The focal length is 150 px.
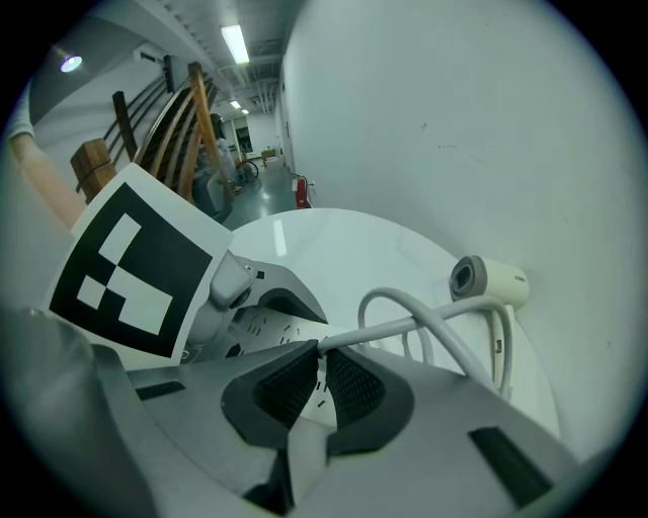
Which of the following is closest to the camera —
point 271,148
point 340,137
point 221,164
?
point 340,137

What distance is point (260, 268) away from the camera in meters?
0.12

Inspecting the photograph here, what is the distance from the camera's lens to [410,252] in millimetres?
260

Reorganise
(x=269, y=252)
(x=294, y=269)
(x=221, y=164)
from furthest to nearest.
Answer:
1. (x=221, y=164)
2. (x=269, y=252)
3. (x=294, y=269)

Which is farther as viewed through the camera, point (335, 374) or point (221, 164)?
point (221, 164)

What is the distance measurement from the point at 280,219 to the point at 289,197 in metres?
2.04

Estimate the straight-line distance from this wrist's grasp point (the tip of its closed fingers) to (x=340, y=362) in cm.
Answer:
2.9

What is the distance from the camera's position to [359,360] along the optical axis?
0.07m

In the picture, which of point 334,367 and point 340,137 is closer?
point 334,367

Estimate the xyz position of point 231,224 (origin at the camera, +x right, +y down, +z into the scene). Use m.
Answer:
(-1.204, -0.512, 1.778)

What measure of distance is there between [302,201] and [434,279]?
1803 millimetres

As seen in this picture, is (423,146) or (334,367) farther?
(423,146)

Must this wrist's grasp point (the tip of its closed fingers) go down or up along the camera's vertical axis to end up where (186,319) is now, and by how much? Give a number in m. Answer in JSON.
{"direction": "up", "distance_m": 0.030}

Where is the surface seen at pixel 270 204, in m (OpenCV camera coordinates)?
(-0.761, -0.843, 2.049)

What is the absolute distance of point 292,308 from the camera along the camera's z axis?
0.16 metres

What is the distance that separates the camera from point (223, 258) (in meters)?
0.06

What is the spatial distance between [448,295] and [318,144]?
4.125ft

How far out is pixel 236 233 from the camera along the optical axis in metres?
0.34

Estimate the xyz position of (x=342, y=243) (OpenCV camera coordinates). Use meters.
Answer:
(0.037, -0.038, 0.288)

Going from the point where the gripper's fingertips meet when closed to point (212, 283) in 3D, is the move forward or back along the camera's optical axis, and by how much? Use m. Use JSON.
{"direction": "back", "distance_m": 0.047}

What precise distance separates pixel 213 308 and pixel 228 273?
0.02m

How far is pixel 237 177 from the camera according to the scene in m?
2.53

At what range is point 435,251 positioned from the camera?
0.26 m

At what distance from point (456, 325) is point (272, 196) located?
2580 millimetres

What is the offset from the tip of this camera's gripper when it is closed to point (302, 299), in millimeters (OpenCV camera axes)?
(-15, -15, 45)

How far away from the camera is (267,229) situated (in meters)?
0.34

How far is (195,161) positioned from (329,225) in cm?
224.9
